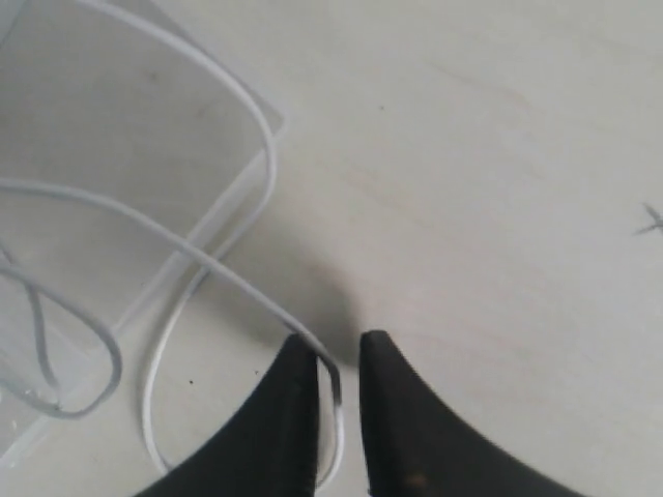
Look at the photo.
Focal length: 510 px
Measured in 3D, the distance from the pale table @ (497, 207) to the surface at (70, 373) is 0.127 metres.
Measured in 3D, the distance from the surface at (397, 138) to the surface at (509, 46) is 0.031 metres.
Measured in 3D, the distance from the surface at (656, 139) to the surface at (637, 348) is 0.047 metres.
Measured in 3D, the distance from the surface at (435, 475) to the surface at (249, 150) is 0.088 metres.
The distance between the lens and the pale table @ (497, 207) is 0.119 metres.
The distance between the lens and the surface at (70, 373) is 0.150 metres.
The distance between the lens and the surface at (509, 46) is 0.112 metres.
